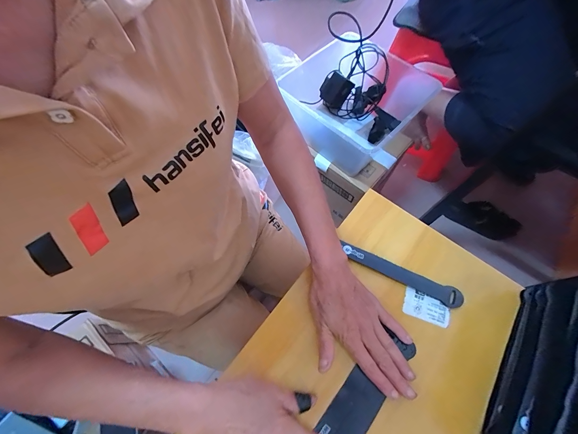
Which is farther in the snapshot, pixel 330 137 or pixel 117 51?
pixel 330 137

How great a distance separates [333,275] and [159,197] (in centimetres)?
20.6

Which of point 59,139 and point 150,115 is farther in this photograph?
point 150,115

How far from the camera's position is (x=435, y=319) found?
1.134 feet

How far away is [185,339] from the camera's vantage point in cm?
40.8

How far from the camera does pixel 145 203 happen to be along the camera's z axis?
0.21 m

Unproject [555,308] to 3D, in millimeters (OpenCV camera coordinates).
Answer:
(298, 102, 293)

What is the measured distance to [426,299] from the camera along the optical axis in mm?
353

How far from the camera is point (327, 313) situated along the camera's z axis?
304 mm

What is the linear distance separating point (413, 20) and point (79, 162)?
2.766 feet

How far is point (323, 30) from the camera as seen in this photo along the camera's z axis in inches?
67.89

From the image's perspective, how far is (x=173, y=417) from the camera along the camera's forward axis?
26.4 cm

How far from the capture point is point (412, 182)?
106.5cm

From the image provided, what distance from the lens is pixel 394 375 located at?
0.30 meters

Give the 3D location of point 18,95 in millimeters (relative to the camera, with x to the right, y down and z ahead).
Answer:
(-125, -56, 121)

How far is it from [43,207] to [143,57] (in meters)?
0.11

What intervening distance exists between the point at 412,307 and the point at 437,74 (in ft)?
2.21

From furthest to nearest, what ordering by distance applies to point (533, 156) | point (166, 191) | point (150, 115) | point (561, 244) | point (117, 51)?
1. point (561, 244)
2. point (533, 156)
3. point (166, 191)
4. point (150, 115)
5. point (117, 51)

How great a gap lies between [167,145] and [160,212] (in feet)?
0.19

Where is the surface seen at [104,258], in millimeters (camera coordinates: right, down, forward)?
(-147, 33, 209)

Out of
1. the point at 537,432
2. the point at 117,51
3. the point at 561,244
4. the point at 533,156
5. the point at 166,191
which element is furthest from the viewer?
the point at 561,244

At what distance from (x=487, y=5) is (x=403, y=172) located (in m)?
0.60
